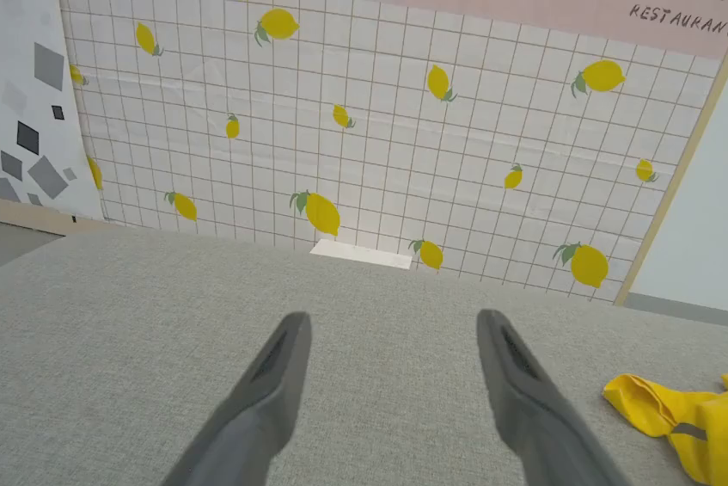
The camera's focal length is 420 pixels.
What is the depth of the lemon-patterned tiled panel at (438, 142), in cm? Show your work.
Real size ≈ 121.5 cm
Edges: (81, 84), (669, 180)
Apparent size = √((669 − 81)² + (180 − 84)²) = 596 px
Distance = focal length × real size / apparent size = 420 × 121.5 / 596 = 85.6 cm
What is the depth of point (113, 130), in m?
0.92
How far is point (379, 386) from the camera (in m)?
0.26
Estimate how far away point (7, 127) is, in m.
0.96
